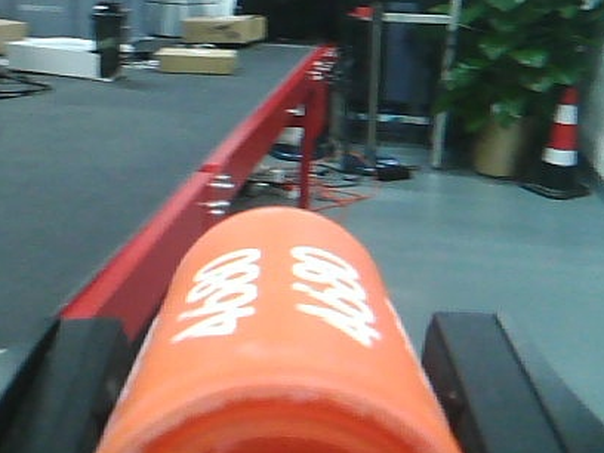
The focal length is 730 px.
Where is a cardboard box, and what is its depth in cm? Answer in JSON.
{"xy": [200, 30], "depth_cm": 263.9}
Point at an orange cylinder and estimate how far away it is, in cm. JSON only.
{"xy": [279, 416], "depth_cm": 8.6}
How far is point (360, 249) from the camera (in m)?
0.15
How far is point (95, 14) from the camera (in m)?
1.98
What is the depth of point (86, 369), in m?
0.10
